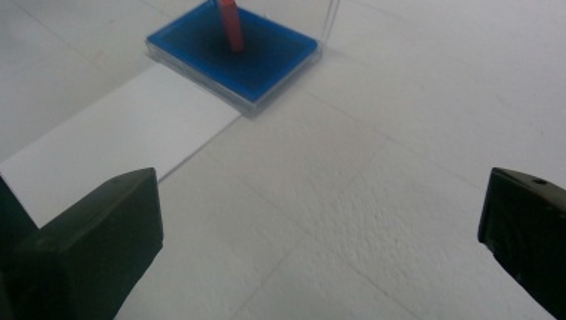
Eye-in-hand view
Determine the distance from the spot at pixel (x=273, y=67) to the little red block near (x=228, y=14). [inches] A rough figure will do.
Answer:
Estimated: 2 in.
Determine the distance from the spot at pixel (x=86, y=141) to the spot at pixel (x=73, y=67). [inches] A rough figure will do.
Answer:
Estimated: 4 in.
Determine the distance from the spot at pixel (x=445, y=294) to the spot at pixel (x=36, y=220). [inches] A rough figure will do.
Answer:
Estimated: 10 in.
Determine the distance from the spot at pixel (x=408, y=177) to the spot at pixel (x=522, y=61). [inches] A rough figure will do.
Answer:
Estimated: 6 in.
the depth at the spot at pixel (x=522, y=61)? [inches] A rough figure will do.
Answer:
Estimated at 10 in.
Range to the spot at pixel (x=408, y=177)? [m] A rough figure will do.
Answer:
The spot at pixel (x=408, y=177) sits about 0.21 m away.
